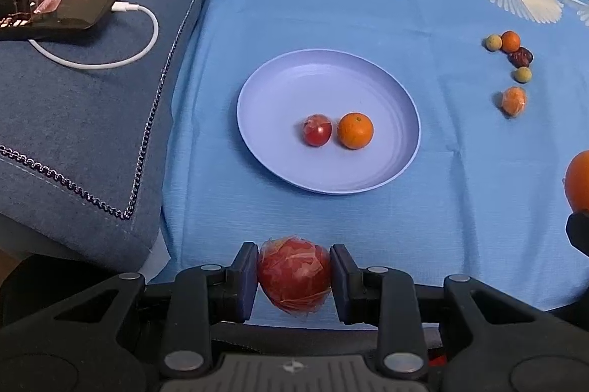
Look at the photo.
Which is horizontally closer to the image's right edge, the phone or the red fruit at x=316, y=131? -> The red fruit
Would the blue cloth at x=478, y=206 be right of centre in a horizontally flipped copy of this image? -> No
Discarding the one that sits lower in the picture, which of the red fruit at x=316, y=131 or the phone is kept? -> The phone
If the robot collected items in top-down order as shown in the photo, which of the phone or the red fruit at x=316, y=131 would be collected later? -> The red fruit
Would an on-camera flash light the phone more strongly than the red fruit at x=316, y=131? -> Yes
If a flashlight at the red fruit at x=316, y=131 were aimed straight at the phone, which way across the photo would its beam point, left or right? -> Left
